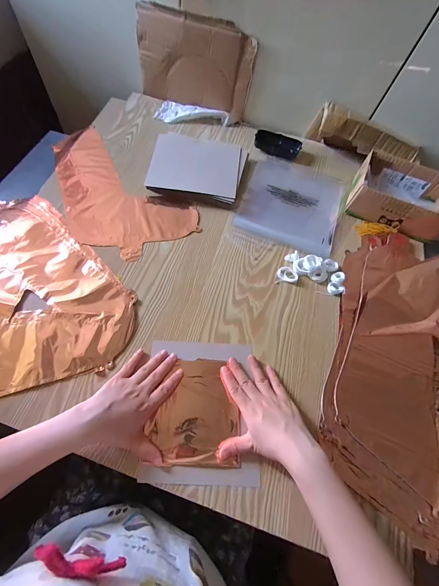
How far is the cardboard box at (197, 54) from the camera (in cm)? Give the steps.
Endpoints: (136, 37), (254, 67)
Real size ≈ 28.5 cm
Size in the image = √((254 - 136)² + (67 - 37)²) = 122 px
Focal length ≈ 260 px
Depth = focal length · real size / size in the image = 260 · 28.5 / 122 = 60.7 cm
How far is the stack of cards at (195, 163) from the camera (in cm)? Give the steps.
Endpoints: (150, 161), (240, 180)
Real size ≈ 20.3 cm
Size in the image = √((240 - 150)² + (180 - 161)²) = 92 px
Depth = focal length · real size / size in the image = 260 · 20.3 / 92 = 57.4 cm
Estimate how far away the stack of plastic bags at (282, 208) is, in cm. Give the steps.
Endpoints: (245, 189), (336, 222)
Real size ≈ 21.0 cm
Size in the image = √((336 - 245)² + (222 - 189)²) = 97 px
Depth = focal length · real size / size in the image = 260 · 21.0 / 97 = 56.3 cm
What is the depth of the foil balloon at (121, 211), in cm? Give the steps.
Endpoints: (53, 147), (173, 240)
Real size ≈ 33.2 cm
Size in the image = √((173 - 53)² + (240 - 147)²) = 152 px
Depth = focal length · real size / size in the image = 260 · 33.2 / 152 = 56.8 cm
